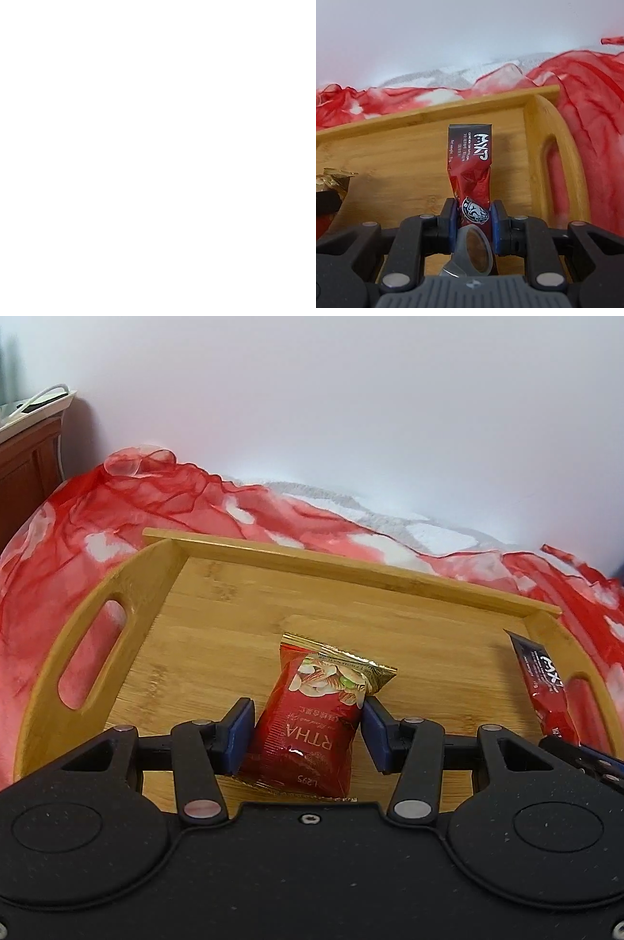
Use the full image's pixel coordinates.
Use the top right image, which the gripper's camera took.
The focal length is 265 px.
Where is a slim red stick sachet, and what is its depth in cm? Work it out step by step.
Position in the image: (472, 163)
Edge pixels: (450, 183), (489, 183)
Size in pixels = 489 − 450 = 39 px
Actual size ≈ 2.4 cm
Depth = focal length × actual size ÷ size in pixels = 265 × 2.4 ÷ 39 = 16.3 cm
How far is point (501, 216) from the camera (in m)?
0.110
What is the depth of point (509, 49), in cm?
49.3
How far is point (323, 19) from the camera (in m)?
0.463
